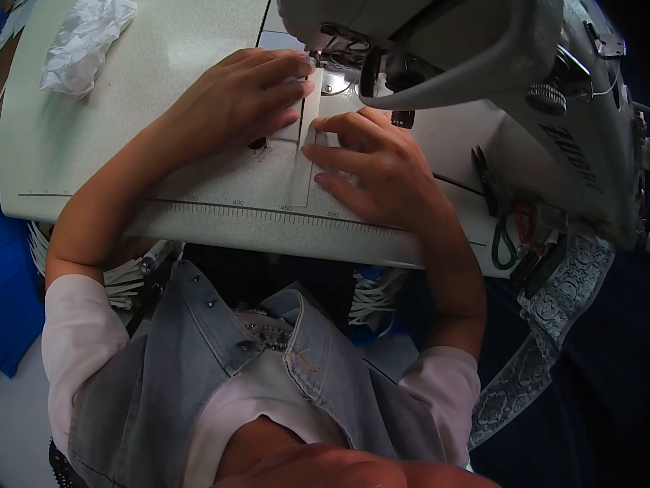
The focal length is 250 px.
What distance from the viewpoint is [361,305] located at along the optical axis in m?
0.88

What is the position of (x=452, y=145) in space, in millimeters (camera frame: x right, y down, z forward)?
(155, -116, 255)

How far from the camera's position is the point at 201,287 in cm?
32.8

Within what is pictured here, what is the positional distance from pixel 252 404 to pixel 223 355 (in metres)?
0.06

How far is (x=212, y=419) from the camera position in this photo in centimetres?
15.8

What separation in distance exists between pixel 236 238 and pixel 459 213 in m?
0.28

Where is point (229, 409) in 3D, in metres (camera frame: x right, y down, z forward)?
(-0.084, 0.153, 0.180)

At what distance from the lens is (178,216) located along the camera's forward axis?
236 mm

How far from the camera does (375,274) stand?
2.631ft

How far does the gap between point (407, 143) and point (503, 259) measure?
28.6cm

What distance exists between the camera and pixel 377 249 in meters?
0.29

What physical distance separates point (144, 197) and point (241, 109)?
0.490 feet

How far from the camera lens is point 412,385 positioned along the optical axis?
0.785 feet

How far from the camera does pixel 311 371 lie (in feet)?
0.57

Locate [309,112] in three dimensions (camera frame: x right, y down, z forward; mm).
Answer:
(-12, -127, 217)

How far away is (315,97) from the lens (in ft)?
0.69
